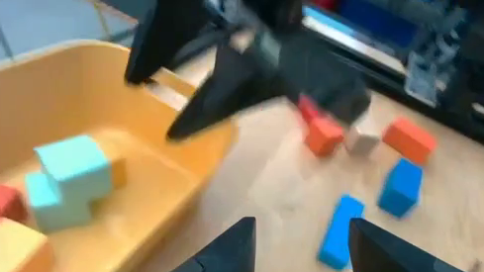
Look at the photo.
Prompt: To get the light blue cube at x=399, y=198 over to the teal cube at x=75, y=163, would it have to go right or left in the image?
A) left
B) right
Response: A) left

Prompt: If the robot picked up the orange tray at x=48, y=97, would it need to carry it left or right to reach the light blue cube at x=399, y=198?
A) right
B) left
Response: A) right

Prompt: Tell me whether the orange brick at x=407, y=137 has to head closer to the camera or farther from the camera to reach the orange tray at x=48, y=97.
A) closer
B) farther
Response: A) closer

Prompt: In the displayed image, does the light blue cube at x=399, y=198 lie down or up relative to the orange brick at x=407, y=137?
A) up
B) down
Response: B) down

